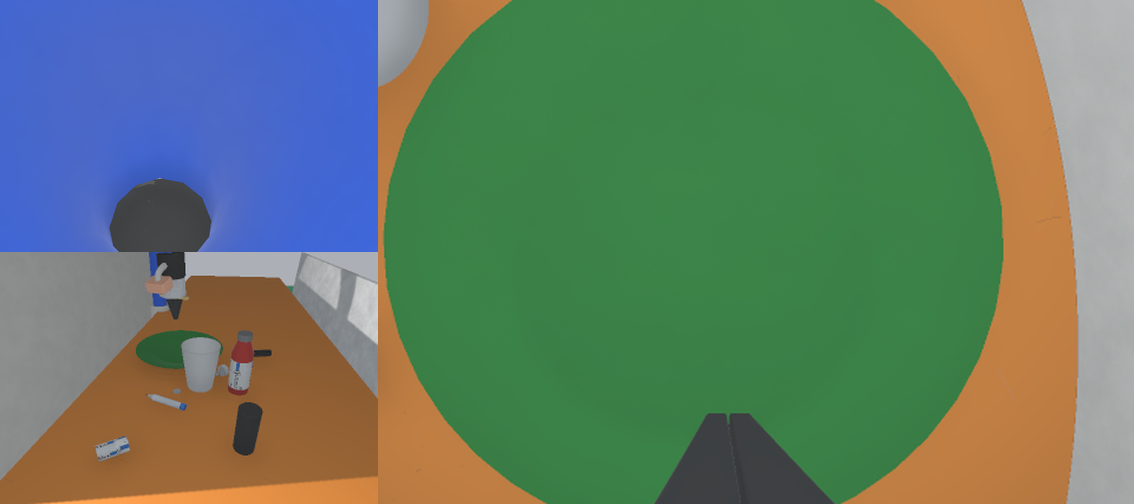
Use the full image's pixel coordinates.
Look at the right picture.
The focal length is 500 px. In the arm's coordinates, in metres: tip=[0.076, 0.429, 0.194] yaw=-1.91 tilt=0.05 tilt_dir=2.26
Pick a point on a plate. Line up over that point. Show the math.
Plate: pixel (690, 241)
Going straight down, the gripper lands at: (712, 283)
Offset right in the picture ~ -0.009 m
Offset up in the picture ~ 0.017 m
Picture right, in the arm's axes = (cos(yaw), sin(yaw)) = (cos(-1.91), sin(-1.91)) = (-0.333, -0.943)
Picture up, in the arm's axes = (-sin(yaw), cos(yaw)) = (0.943, -0.333)
Move = offset right * picture right + offset up * picture up = -0.009 * (-0.333, -0.943) + 0.017 * (0.943, -0.333) = (0.019, 0.003) m
New position = tip + move = (0.076, 0.429) + (0.019, 0.003) = (0.095, 0.432) m
Length of the move = sqrt(0.019**2 + 0.003**2) = 0.019 m
Already lined up (within 0.02 m)? 0.019 < 0.02, so yes
